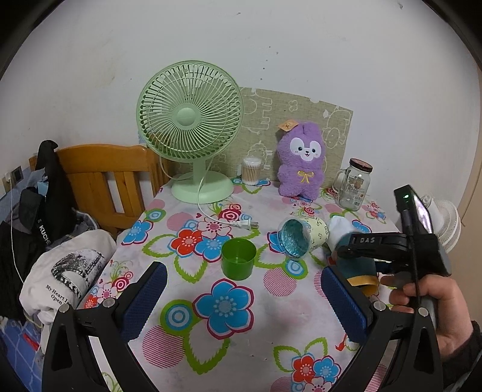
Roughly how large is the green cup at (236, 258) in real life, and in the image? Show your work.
Actual size ≈ 6.6 cm
Endpoints: (232, 279), (241, 238)
Size in pixels = √((241 - 232)² + (279 - 238)²) = 42 px
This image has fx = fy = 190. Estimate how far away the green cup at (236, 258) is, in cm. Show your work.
Distance = focal length × actual size / size in pixels = 190 × 6.6 / 42 = 29.9 cm
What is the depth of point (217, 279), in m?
0.272
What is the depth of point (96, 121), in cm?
46.0
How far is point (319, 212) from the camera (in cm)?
45.8
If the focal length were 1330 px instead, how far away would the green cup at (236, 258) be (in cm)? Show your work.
Distance = focal length × actual size / size in pixels = 1330 × 6.6 / 42 = 209.0 cm
